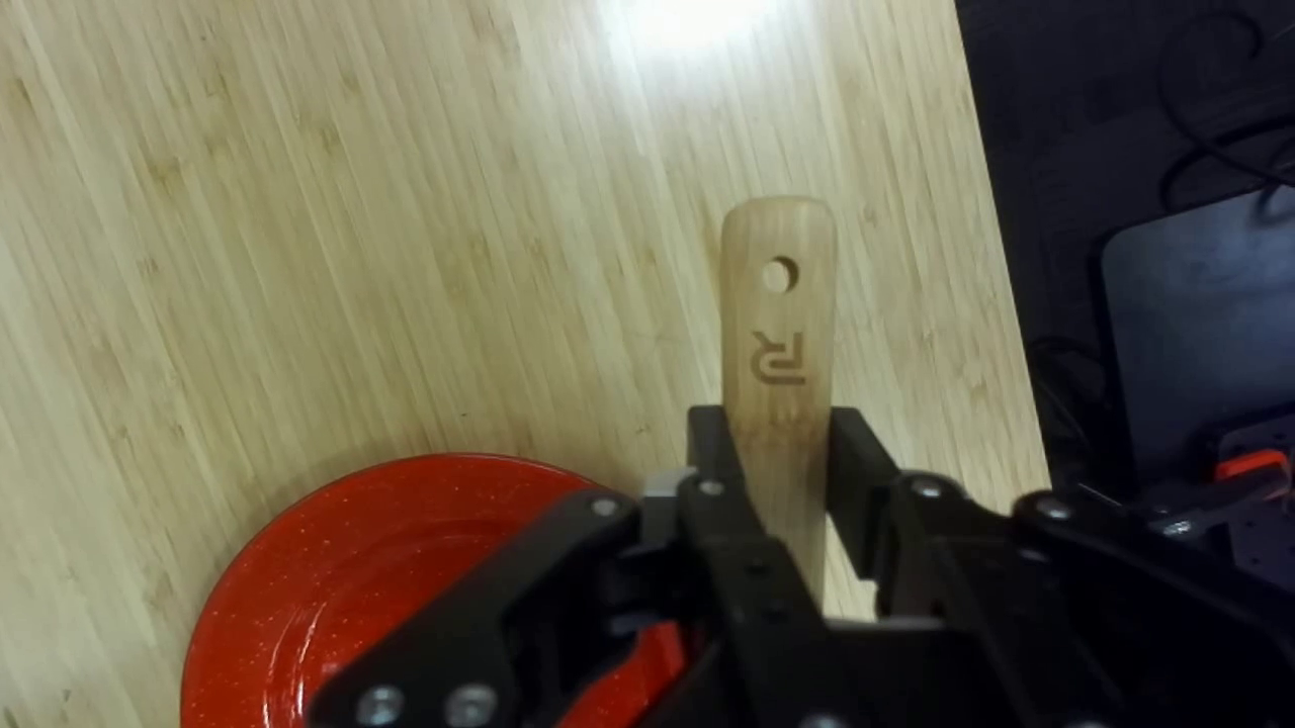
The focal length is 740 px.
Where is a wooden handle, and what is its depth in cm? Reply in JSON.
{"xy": [779, 313], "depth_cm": 15.8}
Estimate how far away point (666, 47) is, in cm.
32.7
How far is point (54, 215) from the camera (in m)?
0.321
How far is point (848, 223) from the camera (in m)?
0.342
